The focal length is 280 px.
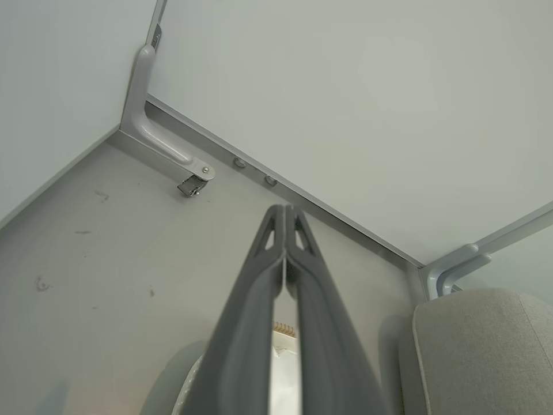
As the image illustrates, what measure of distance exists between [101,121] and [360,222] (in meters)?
0.655

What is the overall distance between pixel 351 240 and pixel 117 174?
66.5 centimetres

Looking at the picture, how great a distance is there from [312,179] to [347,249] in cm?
26.1

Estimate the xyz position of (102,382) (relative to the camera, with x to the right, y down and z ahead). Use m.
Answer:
(-0.240, 0.241, 0.383)

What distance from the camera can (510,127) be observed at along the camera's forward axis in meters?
0.547

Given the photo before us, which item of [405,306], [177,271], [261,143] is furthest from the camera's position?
[405,306]

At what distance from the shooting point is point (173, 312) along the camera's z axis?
1.594ft

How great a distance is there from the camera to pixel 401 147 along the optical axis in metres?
0.618

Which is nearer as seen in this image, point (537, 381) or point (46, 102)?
point (46, 102)

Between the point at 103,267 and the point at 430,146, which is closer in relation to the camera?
the point at 103,267

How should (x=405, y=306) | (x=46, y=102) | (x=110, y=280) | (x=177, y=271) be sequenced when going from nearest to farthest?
(x=46, y=102) → (x=110, y=280) → (x=177, y=271) → (x=405, y=306)

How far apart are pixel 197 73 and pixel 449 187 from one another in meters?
0.633

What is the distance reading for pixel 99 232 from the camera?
48.9 cm

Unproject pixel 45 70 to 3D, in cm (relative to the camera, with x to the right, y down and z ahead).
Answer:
(-23.6, -14.0, 27.2)

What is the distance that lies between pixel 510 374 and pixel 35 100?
0.757 m

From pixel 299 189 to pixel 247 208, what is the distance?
0.491 feet

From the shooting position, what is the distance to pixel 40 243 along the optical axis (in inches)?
16.92

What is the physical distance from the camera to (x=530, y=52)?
1.471ft

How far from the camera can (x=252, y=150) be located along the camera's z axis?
69.2 cm

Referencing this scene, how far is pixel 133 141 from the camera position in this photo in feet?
2.080

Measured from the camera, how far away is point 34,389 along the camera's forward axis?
0.340 meters

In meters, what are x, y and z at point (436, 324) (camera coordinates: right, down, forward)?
(0.333, 0.243, 0.583)
